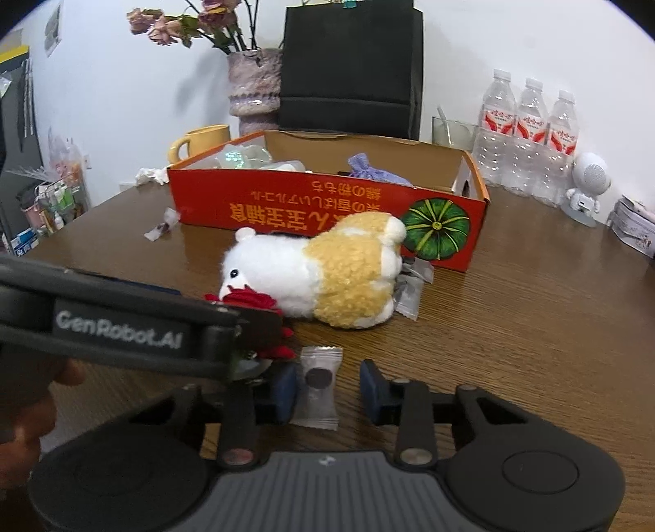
The real-world distance between the spot at x=391, y=301 and the spot at x=536, y=223 is approximately 0.338 meters.
From the lens, the spot at x=391, y=301 is about 0.186 meters away.
Between the spot at x=433, y=265 and the spot at x=337, y=321, the distance is 0.125 meters.
The depth at the spot at x=363, y=289 is 0.170 meters.
The 3D distance between the spot at x=548, y=357 and the spot at x=520, y=169 comes to 0.422 meters.
